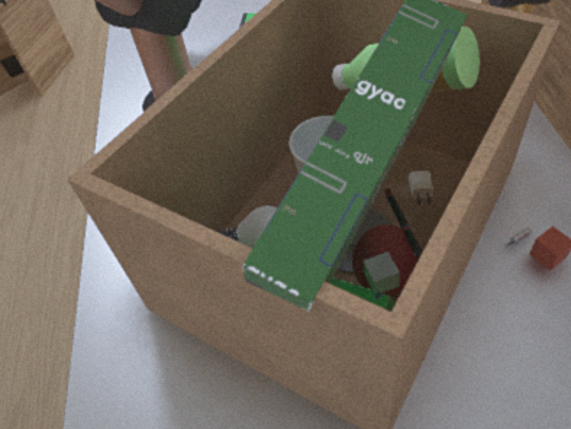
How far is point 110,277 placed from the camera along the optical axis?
25.47 inches

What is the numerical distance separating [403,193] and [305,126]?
0.513 feet

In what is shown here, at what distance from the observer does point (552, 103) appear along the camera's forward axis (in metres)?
1.22

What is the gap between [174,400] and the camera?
541 mm

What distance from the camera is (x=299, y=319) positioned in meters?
0.39

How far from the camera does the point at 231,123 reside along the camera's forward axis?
0.60 metres

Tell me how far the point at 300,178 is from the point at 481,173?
0.475ft

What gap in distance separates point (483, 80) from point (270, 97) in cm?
25.6

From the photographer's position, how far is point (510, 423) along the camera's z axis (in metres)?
0.49

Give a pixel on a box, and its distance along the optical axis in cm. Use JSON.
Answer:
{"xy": [354, 155], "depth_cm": 38.6}

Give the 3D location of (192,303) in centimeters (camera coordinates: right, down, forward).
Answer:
(-8.9, 8.5, 50.5)

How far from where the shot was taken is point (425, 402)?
51.1 centimetres

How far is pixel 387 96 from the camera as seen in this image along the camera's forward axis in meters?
0.41

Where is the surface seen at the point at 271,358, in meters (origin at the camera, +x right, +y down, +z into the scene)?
(-0.013, 0.136, 0.495)

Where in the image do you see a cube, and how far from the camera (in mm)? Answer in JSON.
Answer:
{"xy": [551, 248], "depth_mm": 571}
